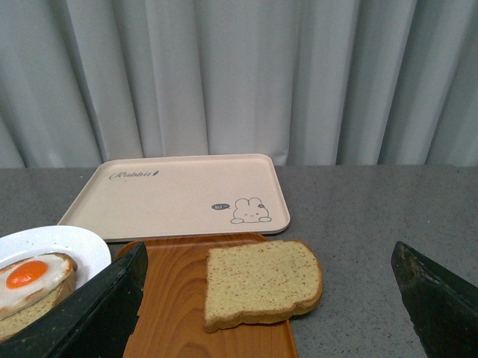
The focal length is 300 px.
Question: What's the lateral misalignment of the wooden tray @ (168,331) relative to the jaws, in mm? Leave out the unit. Count right as positive.
Answer: -88

Question: Gripper needs to go left or right to reach the plate @ (78,242)?
Answer: left

Question: Compute the left/right, up/down and forward/back components of the move to the slice @ (264,283), in the hand frame. Report lengths in mm. Leave out the unit. Positive means right and down and forward.
Answer: (+22, +212, +171)

Question: What is the distance that the fingertips are from the egg, in mm? Leave out the unit.
Answer: 370

Question: What is the remaining forward travel for the fingers to reach the wooden tray @ (168,331), in mm? Leave out the unit.
Answer: 127

